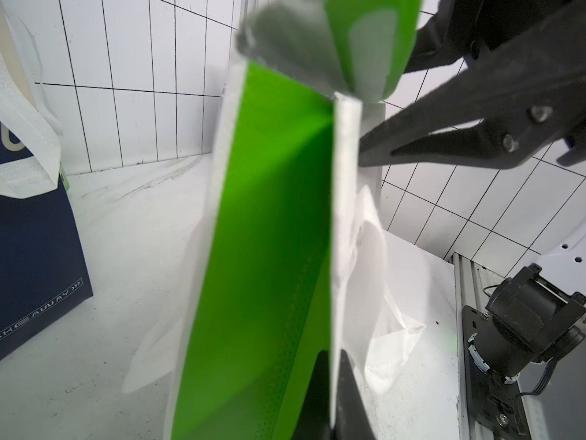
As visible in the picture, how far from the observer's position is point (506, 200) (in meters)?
0.486

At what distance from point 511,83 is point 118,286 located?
0.386 meters

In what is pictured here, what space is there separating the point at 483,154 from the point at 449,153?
0.052 ft

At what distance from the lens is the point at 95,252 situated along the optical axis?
356mm

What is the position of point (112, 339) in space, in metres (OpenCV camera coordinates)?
(-0.177, 0.112, 0.271)

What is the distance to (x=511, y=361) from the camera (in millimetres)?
293

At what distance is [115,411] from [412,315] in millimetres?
377

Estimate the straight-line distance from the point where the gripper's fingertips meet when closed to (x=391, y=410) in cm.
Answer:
24.2

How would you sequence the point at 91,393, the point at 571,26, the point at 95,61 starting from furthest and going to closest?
the point at 95,61, the point at 91,393, the point at 571,26

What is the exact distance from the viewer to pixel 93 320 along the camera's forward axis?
284mm

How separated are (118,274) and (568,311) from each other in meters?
0.528

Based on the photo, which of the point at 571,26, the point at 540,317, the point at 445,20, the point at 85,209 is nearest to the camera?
the point at 571,26

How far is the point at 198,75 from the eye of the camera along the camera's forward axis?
655mm

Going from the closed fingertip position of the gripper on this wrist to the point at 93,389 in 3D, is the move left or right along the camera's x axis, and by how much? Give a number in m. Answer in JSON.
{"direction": "left", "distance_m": 0.181}

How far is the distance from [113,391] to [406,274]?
0.447 meters

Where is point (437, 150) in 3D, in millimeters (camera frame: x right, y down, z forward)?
(64, -29, 102)

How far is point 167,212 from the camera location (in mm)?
456

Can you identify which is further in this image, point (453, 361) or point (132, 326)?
point (453, 361)

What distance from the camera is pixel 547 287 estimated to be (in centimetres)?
25.8

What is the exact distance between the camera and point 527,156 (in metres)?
0.095

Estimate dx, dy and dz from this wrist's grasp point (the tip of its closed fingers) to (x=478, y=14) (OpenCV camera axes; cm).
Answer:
(7.4, -14.1, 1.0)

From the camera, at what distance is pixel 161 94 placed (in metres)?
0.605

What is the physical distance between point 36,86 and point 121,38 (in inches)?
6.17

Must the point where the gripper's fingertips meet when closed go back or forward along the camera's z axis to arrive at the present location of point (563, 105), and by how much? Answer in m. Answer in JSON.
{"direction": "back", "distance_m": 0.026}

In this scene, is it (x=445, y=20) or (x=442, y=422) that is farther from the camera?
(x=442, y=422)

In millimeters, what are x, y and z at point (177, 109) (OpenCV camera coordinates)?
(-278, -254, 649)

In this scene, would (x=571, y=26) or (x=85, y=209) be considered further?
(x=85, y=209)
